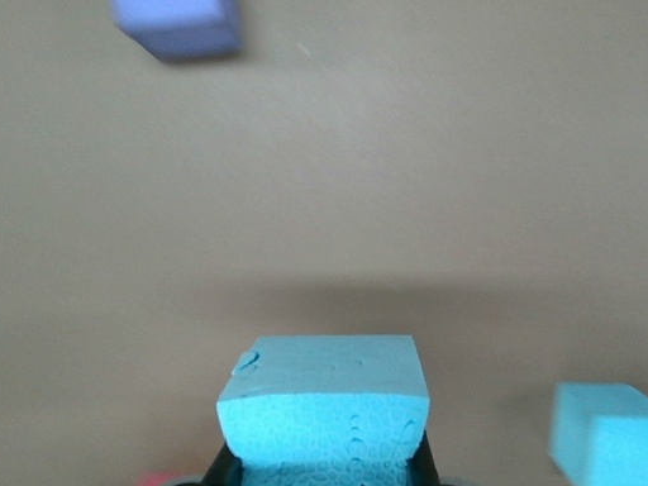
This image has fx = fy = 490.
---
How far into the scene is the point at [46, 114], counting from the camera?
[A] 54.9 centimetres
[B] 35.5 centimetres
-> [B] 35.5 centimetres
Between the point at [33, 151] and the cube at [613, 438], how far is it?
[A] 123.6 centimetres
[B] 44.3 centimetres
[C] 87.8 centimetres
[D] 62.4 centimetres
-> [B] 44.3 centimetres
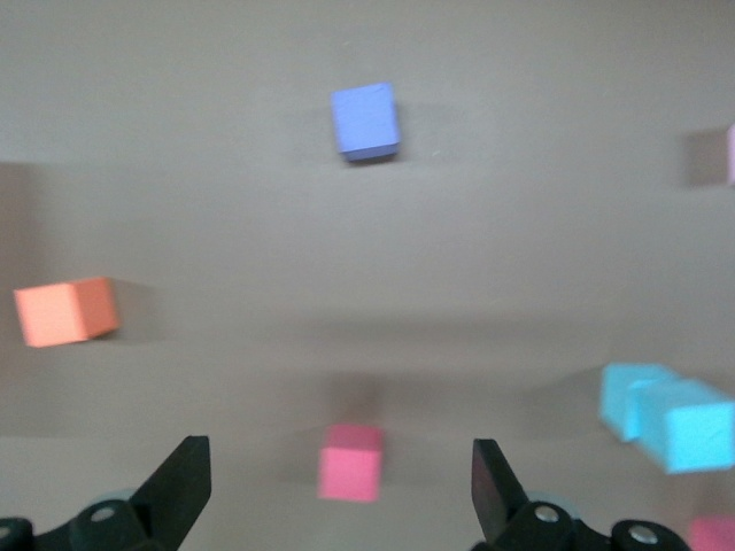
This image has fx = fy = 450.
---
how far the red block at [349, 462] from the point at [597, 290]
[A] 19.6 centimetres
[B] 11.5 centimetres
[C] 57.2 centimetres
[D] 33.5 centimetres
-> [D] 33.5 centimetres
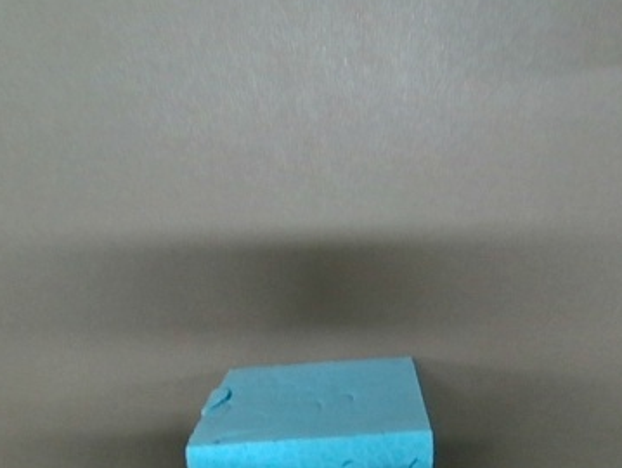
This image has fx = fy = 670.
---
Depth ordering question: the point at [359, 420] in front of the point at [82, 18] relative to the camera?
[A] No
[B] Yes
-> [B] Yes
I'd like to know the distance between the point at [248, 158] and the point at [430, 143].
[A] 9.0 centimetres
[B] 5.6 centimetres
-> [B] 5.6 centimetres
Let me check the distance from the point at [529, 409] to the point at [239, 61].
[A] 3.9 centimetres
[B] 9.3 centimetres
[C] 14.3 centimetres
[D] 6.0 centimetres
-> [C] 14.3 centimetres
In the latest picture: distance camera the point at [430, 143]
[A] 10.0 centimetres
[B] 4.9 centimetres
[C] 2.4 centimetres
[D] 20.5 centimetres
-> [D] 20.5 centimetres
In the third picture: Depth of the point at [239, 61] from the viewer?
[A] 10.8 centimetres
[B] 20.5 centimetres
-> [B] 20.5 centimetres
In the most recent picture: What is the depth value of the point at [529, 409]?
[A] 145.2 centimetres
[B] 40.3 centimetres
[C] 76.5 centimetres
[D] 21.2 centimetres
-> [D] 21.2 centimetres
